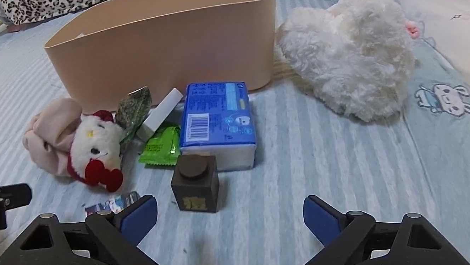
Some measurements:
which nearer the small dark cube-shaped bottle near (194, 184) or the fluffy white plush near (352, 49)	The small dark cube-shaped bottle.
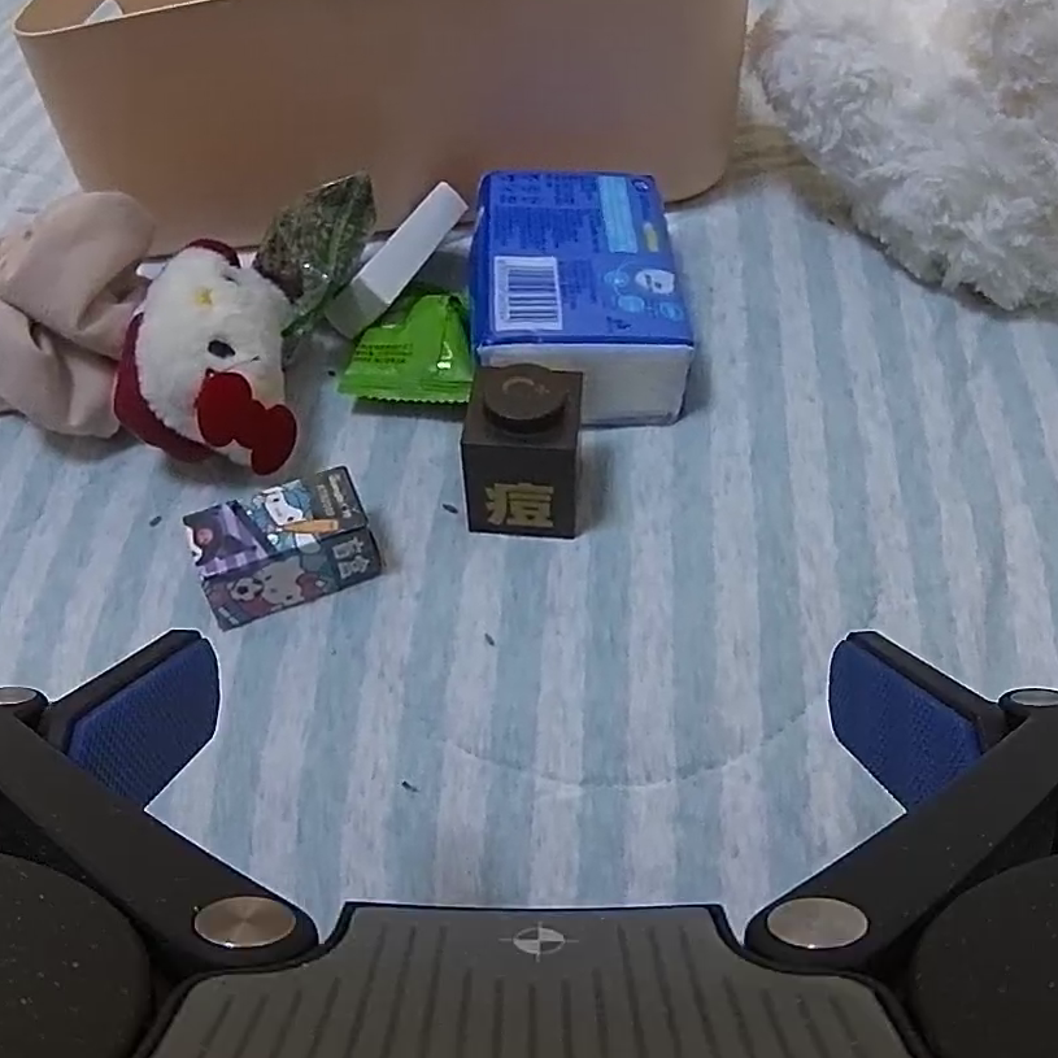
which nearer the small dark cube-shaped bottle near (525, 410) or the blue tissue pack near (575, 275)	The small dark cube-shaped bottle.
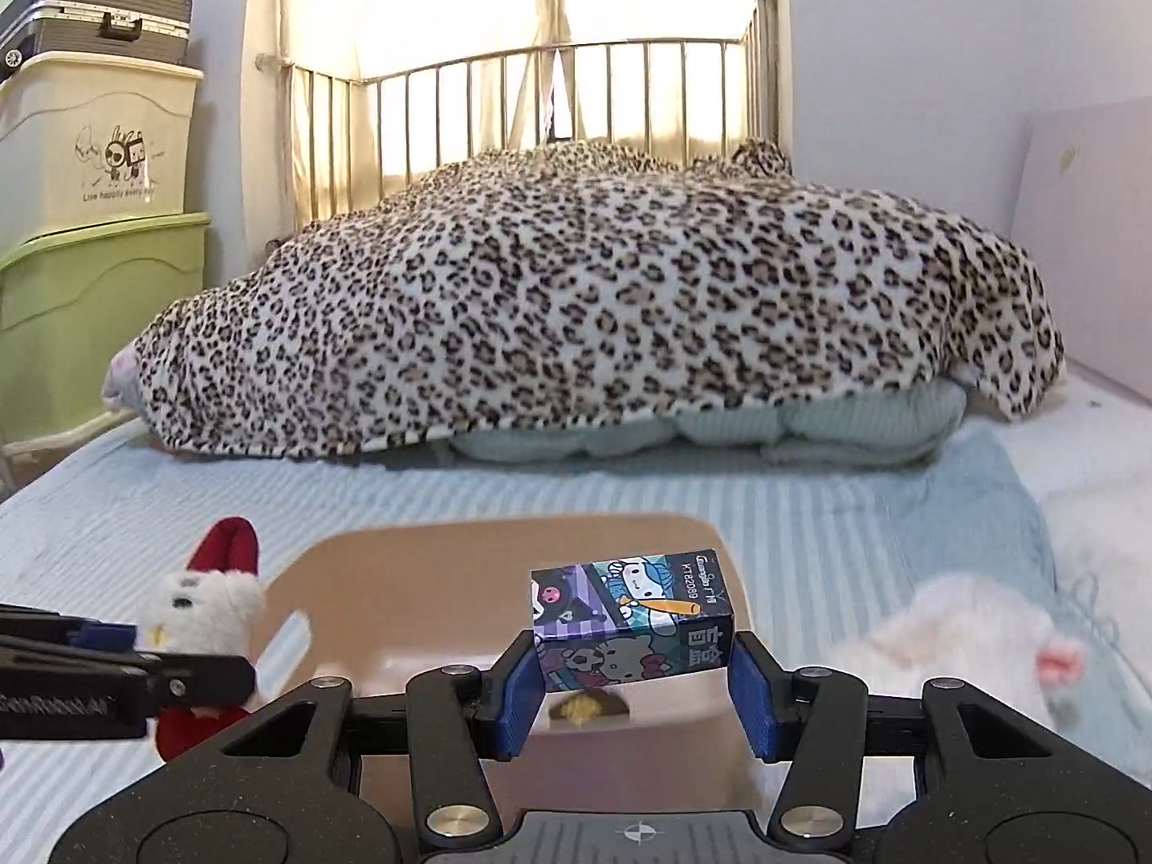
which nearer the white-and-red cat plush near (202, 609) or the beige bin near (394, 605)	The white-and-red cat plush.
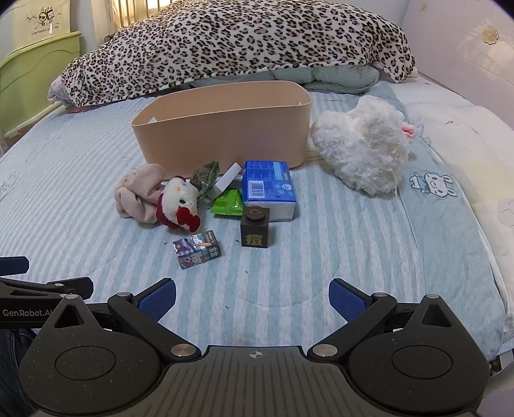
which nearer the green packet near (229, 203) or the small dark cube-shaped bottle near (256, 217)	The small dark cube-shaped bottle.
